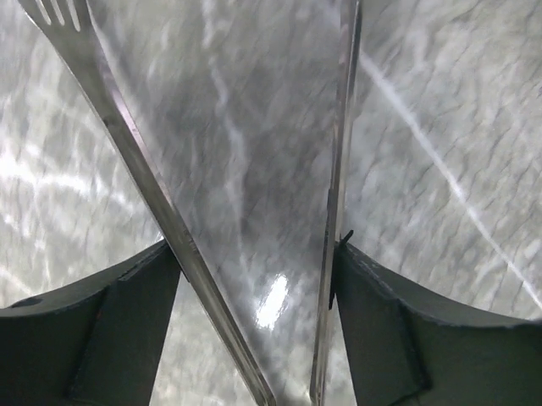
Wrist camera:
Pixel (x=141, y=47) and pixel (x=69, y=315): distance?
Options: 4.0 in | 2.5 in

4.0 in

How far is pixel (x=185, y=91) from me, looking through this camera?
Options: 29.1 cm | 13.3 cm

13.3 cm

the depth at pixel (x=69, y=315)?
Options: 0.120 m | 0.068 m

0.068 m

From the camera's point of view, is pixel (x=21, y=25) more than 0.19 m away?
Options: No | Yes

No

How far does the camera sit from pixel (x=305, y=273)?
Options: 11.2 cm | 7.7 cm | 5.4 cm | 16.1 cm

16.1 cm

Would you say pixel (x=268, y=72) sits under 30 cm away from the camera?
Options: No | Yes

Yes

